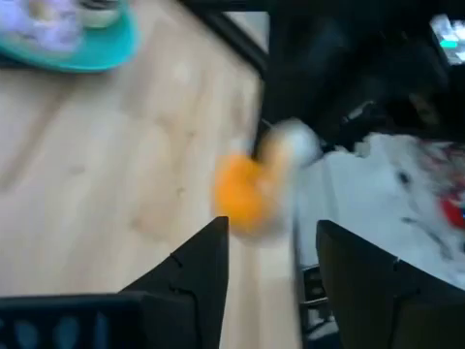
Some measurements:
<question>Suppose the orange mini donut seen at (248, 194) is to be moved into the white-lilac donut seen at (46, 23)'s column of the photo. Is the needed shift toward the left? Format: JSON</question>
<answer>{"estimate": "yes"}</answer>
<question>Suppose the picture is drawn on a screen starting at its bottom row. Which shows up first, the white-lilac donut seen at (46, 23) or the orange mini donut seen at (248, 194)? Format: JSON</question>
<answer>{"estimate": "the orange mini donut"}</answer>
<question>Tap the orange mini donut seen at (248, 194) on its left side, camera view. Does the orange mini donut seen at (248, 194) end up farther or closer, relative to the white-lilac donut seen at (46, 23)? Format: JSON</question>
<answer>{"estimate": "farther"}</answer>
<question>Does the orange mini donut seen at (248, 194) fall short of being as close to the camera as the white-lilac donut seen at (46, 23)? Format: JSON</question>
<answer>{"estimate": "no"}</answer>
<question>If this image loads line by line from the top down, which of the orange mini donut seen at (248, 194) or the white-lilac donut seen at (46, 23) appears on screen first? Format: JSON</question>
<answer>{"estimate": "the white-lilac donut"}</answer>
